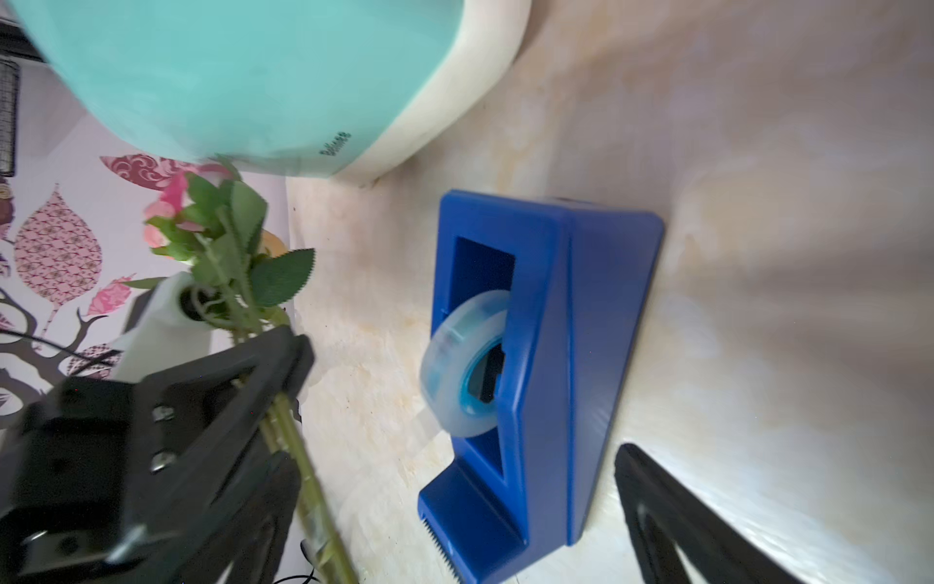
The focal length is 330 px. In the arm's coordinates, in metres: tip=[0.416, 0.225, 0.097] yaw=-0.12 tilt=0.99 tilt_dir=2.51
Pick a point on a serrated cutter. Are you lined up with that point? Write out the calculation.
Serrated cutter: pixel (443, 539)
Going straight down, the gripper lands at: (507, 445)
Offset right in the picture ≈ -0.032 m
Offset up in the picture ≈ -0.050 m
Picture right, in the arm's axes = (cos(yaw), sin(yaw)) = (cos(-0.12), sin(-0.12)) = (0.993, -0.120)
Picture up, in the arm's axes = (-sin(yaw), cos(yaw)) = (0.120, 0.993)
Move = offset right × picture right + offset up × picture up = -0.032 × (0.993, -0.120) + (-0.050) × (0.120, 0.993) = (-0.038, -0.046) m
New position = tip + move = (0.416, 0.225) + (-0.038, -0.046) = (0.378, 0.179) m
Length of the move = √((-0.038)² + (-0.046)²) = 0.060 m
Lined up (within 0.02 m)? 0.060 ≥ 0.02, so no
